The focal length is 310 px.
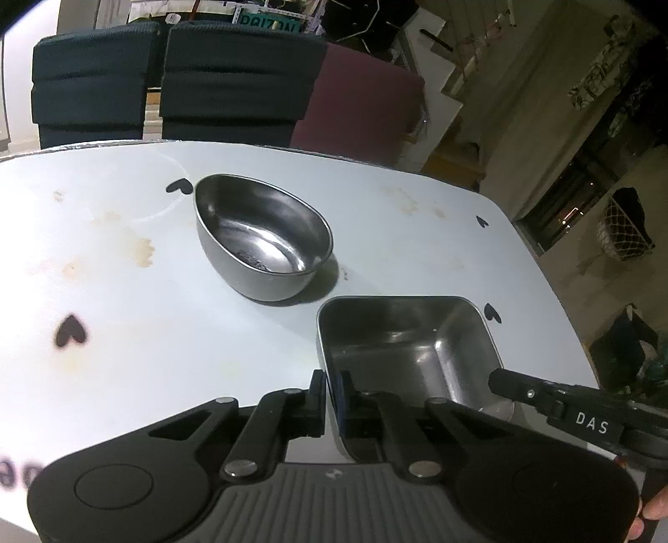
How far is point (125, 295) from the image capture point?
19.2cm

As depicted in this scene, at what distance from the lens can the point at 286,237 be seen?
257mm

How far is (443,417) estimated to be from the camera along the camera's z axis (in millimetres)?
78

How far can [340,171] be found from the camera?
0.383 metres

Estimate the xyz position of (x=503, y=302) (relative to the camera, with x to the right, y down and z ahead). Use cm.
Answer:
(22.0, -0.2, 36.2)

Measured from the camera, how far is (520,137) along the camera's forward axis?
6.290 feet

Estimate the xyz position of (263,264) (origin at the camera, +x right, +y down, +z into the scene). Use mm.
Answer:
(-58, -32, 244)

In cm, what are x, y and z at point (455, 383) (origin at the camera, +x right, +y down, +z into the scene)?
(9.5, 6.3, 22.5)

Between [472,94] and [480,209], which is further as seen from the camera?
[472,94]

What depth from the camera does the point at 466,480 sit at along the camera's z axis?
0.050 meters

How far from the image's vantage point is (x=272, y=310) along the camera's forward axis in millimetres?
234

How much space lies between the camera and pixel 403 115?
1.593 metres

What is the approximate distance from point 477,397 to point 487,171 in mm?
2750

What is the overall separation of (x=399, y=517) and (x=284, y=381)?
0.170 meters

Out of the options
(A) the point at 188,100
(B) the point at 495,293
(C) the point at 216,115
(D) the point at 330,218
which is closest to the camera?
(D) the point at 330,218

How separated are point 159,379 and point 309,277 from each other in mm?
127

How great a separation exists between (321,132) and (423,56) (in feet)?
2.719

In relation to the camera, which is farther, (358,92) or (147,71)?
(358,92)

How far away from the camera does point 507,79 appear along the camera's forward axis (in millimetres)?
1672

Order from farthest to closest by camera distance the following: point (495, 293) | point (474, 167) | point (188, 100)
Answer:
1. point (474, 167)
2. point (188, 100)
3. point (495, 293)

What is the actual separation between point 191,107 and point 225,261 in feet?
2.092

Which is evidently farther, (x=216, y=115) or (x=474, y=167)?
(x=474, y=167)

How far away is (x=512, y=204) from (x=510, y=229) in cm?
207.5
